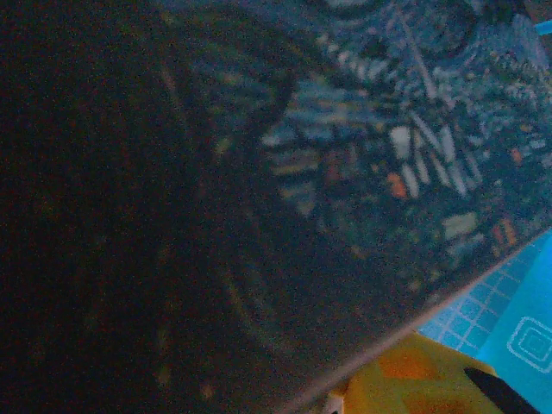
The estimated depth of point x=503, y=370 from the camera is 581 mm.
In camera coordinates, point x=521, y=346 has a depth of 588 mm.
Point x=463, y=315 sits 634 mm from the camera.
